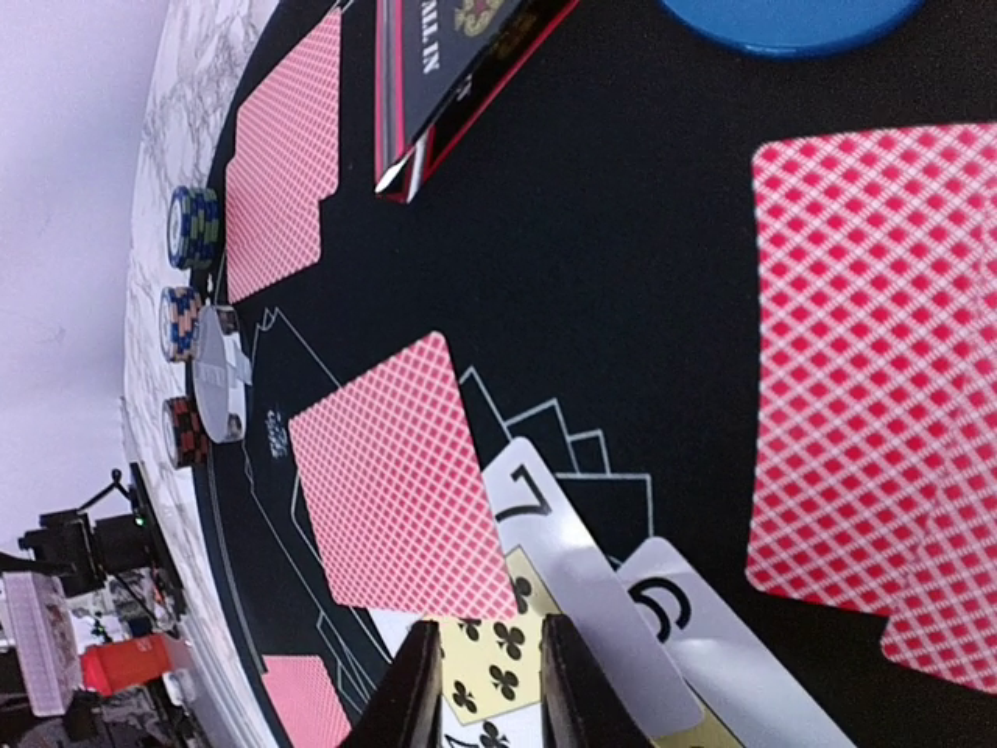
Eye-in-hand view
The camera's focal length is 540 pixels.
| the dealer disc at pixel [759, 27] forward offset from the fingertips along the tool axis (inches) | 0.4 |
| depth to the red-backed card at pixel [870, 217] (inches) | 2.1 |
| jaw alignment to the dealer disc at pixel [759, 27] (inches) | 1.4 right, then 4.1 up |
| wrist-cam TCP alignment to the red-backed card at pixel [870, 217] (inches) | 1.8 right, then 3.2 up |
